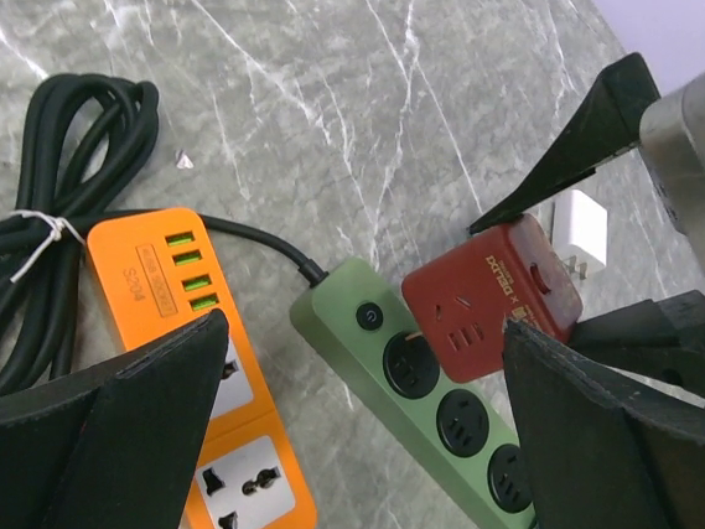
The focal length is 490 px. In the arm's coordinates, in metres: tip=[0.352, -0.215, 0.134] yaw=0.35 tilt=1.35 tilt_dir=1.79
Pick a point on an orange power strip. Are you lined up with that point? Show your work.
Orange power strip: pixel (250, 508)
Going straight down, the gripper lands at: (363, 328)
Gap right in the image ≈ -0.002 m
Gap up in the image ≈ -0.052 m
Image right, in the arm's axes = (cos(yaw), sin(yaw)) = (cos(0.35), sin(0.35)) = (0.939, 0.343)
Image up, in the arm's axes = (-sin(yaw), cos(yaw)) = (-0.343, 0.939)
Move = gap right × image right + gap up × image up = -0.002 × (0.939, 0.343) + (-0.052) × (-0.343, 0.939) = (0.016, -0.050) m
Target = tip + move = (0.352, -0.215) + (0.016, -0.050) = (0.368, -0.265) m
Distance to move = √(0.016² + (-0.050)²) = 0.052 m
Lined up (within 0.02 m)? 0.052 ≥ 0.02, so no
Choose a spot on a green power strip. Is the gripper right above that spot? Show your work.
Green power strip: pixel (352, 317)
Going straight down, the gripper lands at: (363, 328)
Gap right in the image ≈ 0.041 m, after correcting for the viewing angle (in raw pixels, the point is left of the landing spot)
Gap up in the image ≈ 0.038 m
Image right, in the arm's axes = (cos(yaw), sin(yaw)) = (cos(0.35), sin(0.35)) = (0.939, 0.343)
Image up, in the arm's axes = (-sin(yaw), cos(yaw)) = (-0.343, 0.939)
Move = gap right × image right + gap up × image up = 0.041 × (0.939, 0.343) + 0.038 × (-0.343, 0.939) = (0.025, 0.050) m
Target = tip + move = (0.352, -0.215) + (0.025, 0.050) = (0.377, -0.165) m
Distance to move = √(0.025² + 0.050²) = 0.056 m
Lined up (within 0.02 m)? 0.056 ≥ 0.02, so no
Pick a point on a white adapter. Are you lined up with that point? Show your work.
White adapter: pixel (580, 218)
Going straight down, the gripper lands at: (363, 328)
Gap right in the image ≈ 0.249 m
Gap up in the image ≈ 0.165 m
Image right, in the arm's axes = (cos(yaw), sin(yaw)) = (cos(0.35), sin(0.35)) = (0.939, 0.343)
Image up, in the arm's axes = (-sin(yaw), cos(yaw)) = (-0.343, 0.939)
Move = gap right × image right + gap up × image up = 0.249 × (0.939, 0.343) + 0.165 × (-0.343, 0.939) = (0.177, 0.240) m
Target = tip + move = (0.352, -0.215) + (0.177, 0.240) = (0.529, 0.025) m
Distance to move = √(0.177² + 0.240²) = 0.298 m
Lined up (within 0.02 m)? 0.298 ≥ 0.02, so no
